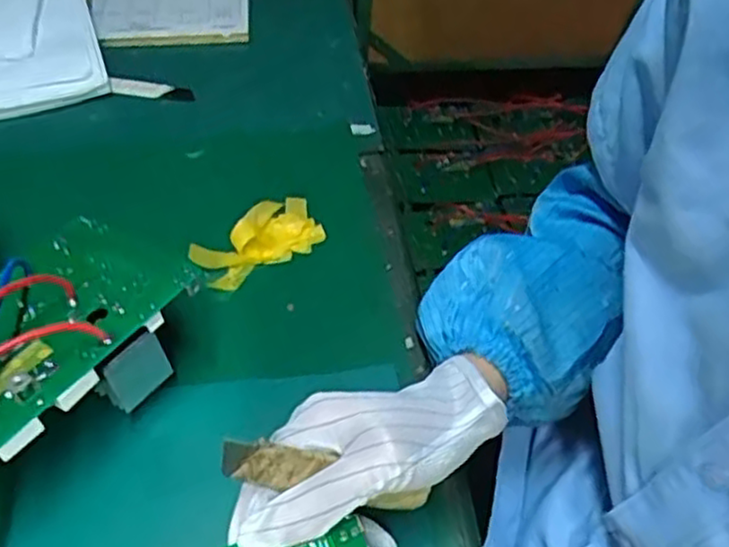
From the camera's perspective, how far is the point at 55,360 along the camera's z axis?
1.175 feet

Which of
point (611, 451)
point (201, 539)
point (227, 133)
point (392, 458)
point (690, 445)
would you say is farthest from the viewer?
point (227, 133)

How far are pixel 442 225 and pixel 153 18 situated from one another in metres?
0.46

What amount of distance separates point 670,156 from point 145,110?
0.47m

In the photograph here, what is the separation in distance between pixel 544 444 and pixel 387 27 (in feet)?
2.46

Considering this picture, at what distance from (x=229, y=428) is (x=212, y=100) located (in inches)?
13.57

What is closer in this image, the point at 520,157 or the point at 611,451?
the point at 611,451

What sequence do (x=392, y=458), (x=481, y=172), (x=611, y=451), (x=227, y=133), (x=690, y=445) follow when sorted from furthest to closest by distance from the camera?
1. (x=481, y=172)
2. (x=227, y=133)
3. (x=611, y=451)
4. (x=392, y=458)
5. (x=690, y=445)

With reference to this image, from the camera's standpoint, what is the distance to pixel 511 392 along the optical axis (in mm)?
382

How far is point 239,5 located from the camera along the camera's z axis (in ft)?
2.48

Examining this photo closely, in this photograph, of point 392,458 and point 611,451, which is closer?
point 392,458

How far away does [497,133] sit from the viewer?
3.716 ft

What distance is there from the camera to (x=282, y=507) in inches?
12.08

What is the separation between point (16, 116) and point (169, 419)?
0.35 metres

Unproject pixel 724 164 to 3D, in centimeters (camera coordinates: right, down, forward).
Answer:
(13.6, -4.1, 27.1)

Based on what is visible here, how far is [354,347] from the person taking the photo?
460mm

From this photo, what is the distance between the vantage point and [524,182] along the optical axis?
1051 mm

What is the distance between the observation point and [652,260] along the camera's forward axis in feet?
1.02

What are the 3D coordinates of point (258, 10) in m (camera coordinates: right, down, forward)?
(-0.110, -0.274, 0.749)

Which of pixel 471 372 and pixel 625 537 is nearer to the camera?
pixel 625 537

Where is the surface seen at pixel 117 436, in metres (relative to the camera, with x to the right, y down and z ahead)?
(-0.135, 0.089, 0.393)

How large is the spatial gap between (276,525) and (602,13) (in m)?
0.95

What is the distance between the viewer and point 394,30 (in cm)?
105.6
